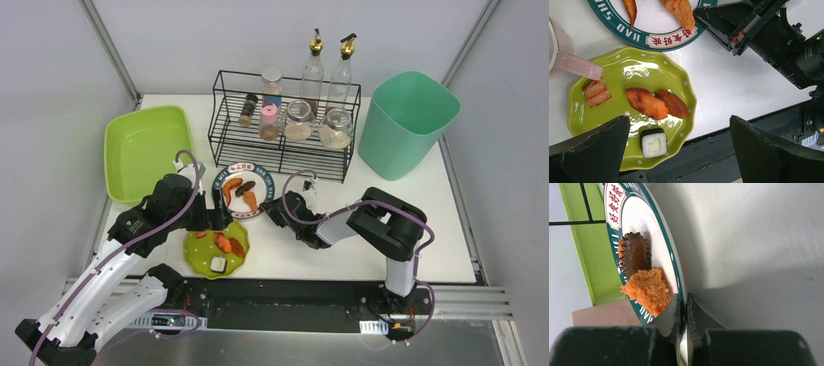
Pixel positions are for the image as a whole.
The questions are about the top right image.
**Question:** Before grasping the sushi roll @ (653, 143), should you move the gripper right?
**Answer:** no

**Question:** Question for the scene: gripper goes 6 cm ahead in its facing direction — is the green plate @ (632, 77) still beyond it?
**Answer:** yes

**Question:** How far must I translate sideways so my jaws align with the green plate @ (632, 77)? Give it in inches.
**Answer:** left by 3 in

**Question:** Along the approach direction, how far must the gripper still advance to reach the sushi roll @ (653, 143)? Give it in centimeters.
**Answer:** 4 cm

